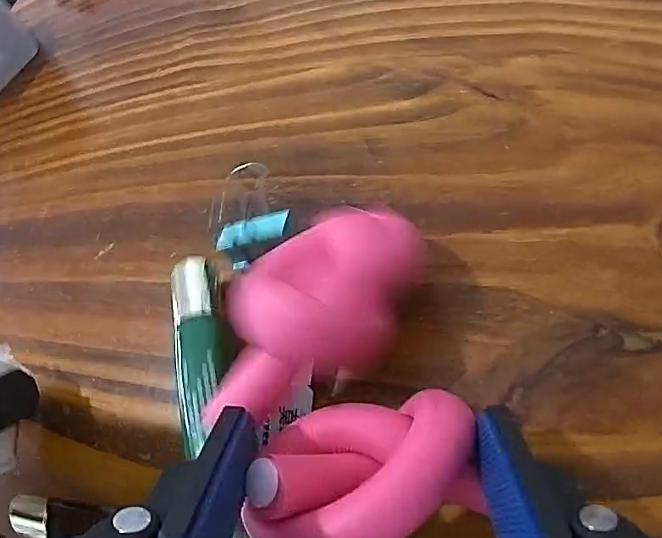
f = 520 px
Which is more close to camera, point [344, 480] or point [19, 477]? point [344, 480]
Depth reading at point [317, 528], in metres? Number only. 0.097
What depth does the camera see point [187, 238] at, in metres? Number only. 0.200
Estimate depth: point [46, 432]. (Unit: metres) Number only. 0.186
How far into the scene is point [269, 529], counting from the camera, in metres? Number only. 0.101
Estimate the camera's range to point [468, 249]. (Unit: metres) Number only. 0.162
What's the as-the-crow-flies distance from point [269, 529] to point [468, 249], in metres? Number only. 0.104
